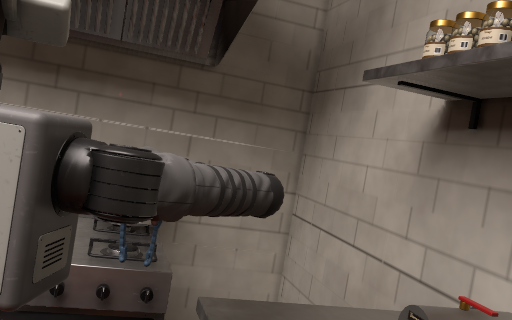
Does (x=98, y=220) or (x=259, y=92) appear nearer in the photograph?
(x=98, y=220)

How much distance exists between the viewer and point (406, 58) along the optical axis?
1.624 metres

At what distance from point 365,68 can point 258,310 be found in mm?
1078

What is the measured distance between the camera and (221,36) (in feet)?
6.996

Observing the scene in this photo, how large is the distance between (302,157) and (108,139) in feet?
2.974

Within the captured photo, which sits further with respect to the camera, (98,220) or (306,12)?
(306,12)

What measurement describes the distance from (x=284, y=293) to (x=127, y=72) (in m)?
1.250

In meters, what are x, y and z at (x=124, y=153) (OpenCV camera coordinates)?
(-0.189, -0.009, 0.698)

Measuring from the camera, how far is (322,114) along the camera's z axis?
2217 mm

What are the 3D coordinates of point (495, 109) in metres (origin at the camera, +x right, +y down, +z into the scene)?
(0.593, -0.125, 1.206)

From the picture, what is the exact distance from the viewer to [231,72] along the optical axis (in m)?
2.243

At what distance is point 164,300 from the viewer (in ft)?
4.889

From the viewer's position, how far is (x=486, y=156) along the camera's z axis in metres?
1.211

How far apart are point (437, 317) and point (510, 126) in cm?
53.6

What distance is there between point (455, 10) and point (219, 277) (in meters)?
1.529

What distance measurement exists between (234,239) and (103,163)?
1.660m

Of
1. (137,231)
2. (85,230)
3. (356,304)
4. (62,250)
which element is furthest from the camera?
(137,231)

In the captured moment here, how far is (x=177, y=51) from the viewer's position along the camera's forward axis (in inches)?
83.11

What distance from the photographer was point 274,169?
2.337 m

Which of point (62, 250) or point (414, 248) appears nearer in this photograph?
point (62, 250)

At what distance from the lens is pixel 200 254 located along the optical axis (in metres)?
2.269

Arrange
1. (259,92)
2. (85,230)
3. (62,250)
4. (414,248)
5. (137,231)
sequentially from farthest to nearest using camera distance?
(259,92) > (137,231) > (85,230) > (414,248) > (62,250)

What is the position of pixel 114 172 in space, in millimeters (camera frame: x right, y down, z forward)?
(-201, 18, 691)
